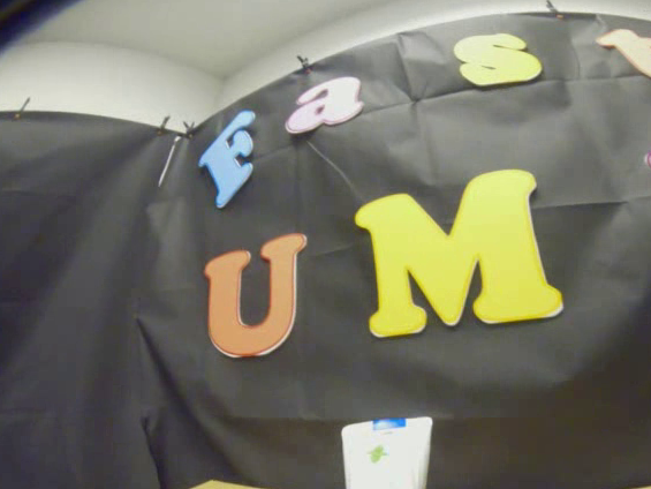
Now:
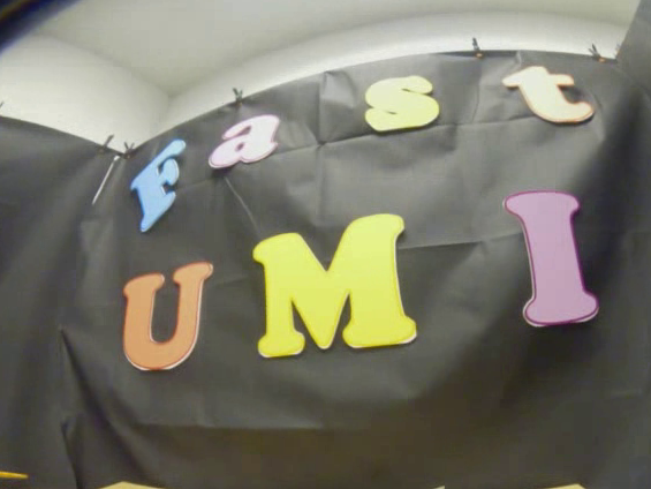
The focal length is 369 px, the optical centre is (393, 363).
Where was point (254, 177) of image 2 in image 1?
[343, 138]
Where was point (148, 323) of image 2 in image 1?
[235, 305]
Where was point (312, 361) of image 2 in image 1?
[436, 340]
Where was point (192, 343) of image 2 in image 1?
[290, 324]
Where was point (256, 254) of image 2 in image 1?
[359, 219]
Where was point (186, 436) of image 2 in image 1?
[286, 428]
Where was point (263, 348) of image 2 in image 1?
[376, 327]
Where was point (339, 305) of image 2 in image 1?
[467, 273]
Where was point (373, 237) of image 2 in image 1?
[501, 194]
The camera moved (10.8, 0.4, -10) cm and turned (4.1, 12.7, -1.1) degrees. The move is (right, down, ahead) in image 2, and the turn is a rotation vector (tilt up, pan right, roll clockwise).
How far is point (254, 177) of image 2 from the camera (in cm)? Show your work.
Same point in image 1: (343, 138)
Lens distortion: too large to triangulate
Depth by eye: about 86.5 cm
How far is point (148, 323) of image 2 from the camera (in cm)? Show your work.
Same point in image 1: (235, 305)
Lens distortion: too large to triangulate
Depth by eye: about 87.5 cm
